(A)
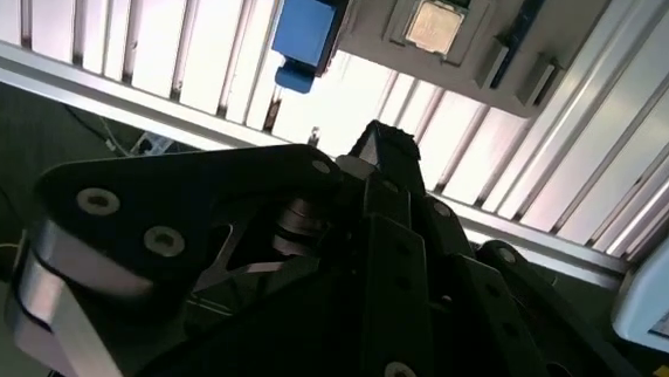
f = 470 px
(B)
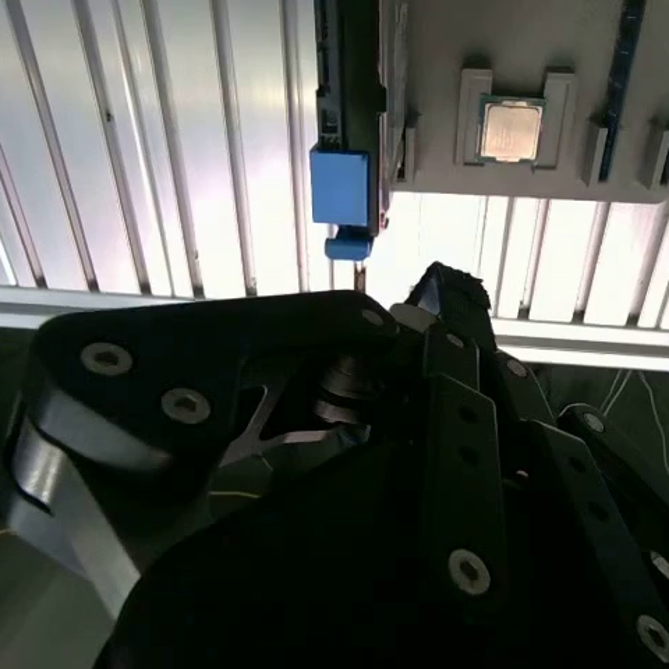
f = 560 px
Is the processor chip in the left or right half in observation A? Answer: right
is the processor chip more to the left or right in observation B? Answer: right
